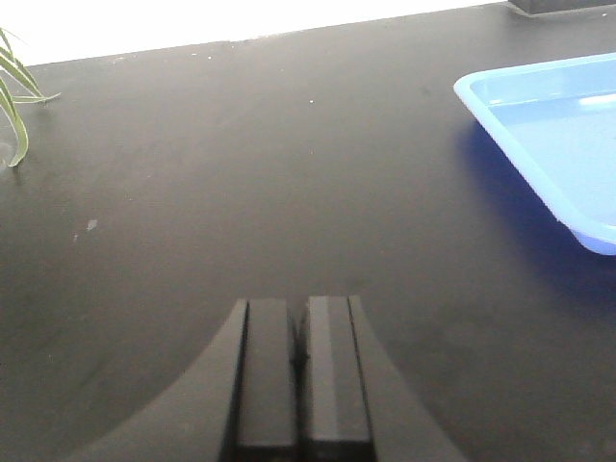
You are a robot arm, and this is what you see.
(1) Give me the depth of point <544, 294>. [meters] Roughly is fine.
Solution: 0.27 meters
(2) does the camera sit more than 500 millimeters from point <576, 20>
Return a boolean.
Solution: true
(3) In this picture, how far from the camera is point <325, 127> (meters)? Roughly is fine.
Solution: 0.47 meters
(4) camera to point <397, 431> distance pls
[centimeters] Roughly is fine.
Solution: 7 centimeters
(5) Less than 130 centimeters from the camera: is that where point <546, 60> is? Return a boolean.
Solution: true
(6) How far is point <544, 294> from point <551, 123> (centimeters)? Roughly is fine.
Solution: 21 centimeters
